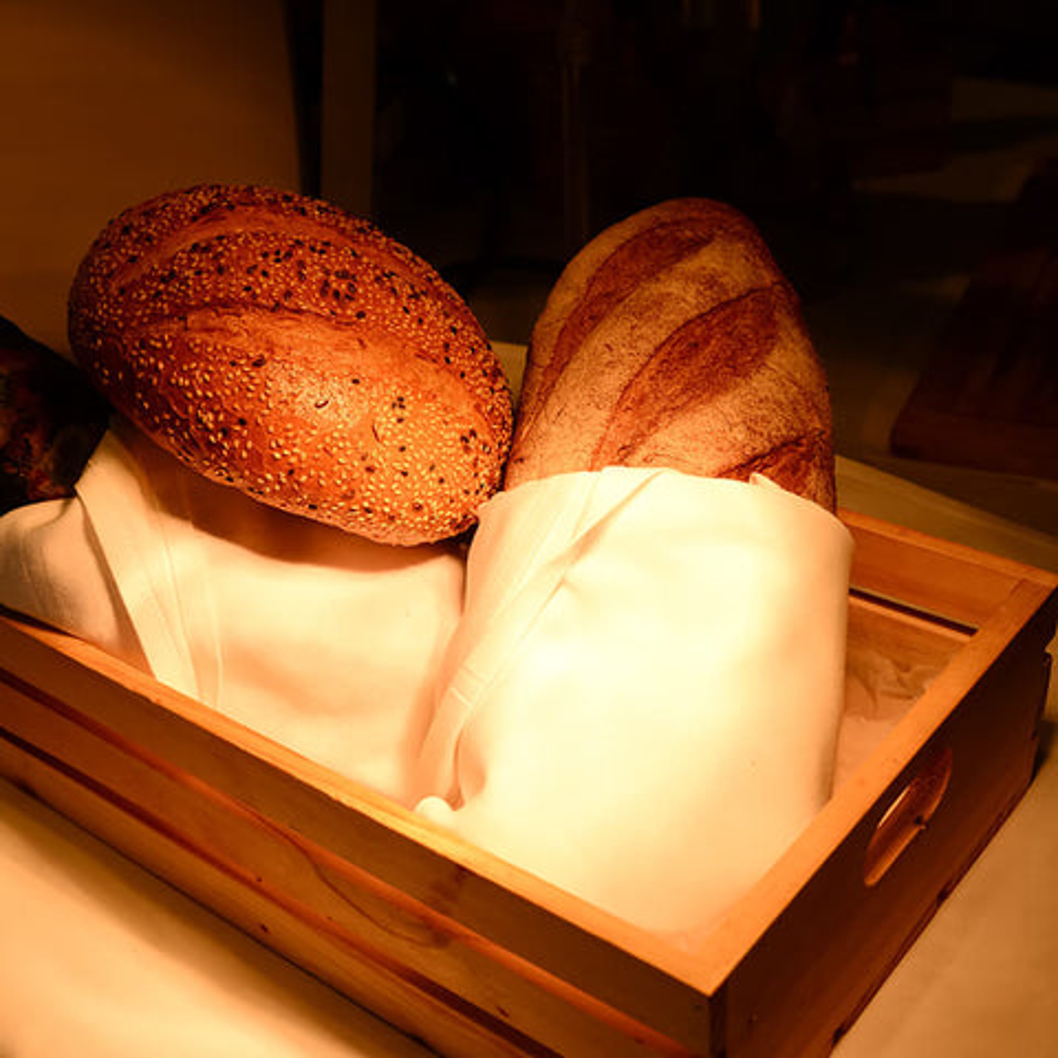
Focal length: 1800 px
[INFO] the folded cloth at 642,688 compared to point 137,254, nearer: The folded cloth at 642,688.
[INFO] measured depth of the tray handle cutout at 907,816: 0.87 m.
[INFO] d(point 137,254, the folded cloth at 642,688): 0.38 m.
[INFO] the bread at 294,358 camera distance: 0.94 m.
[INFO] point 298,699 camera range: 0.96 m.
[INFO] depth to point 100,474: 0.99 m.
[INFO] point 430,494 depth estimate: 0.95 m.
